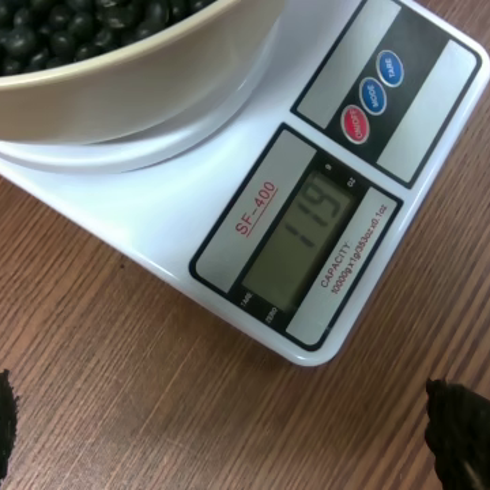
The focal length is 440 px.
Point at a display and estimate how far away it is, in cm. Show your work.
Location: (304, 233)
Opposite edges: (266, 299), (335, 185)
Apparent size = √((335 - 266)² + (299 - 185)²) = 133 px
Actual size ≈ 5.0 cm
Depth = focal length × actual size / apparent size = 440 × 5.0 / 133 = 16.5 cm
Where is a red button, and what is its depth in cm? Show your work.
Location: (355, 123)
Opposite edges: (355, 106), (355, 143)
Apparent size = 143 - 106 = 37 px
Actual size ≈ 1.5 cm
Depth = focal length × actual size / apparent size = 440 × 1.5 / 37 = 17.8 cm
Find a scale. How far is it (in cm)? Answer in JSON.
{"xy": [255, 199], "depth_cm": 16.3}
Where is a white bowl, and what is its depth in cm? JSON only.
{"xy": [98, 100], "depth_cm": 9.6}
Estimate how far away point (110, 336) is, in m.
0.17
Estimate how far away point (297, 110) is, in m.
0.17
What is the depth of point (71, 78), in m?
0.08
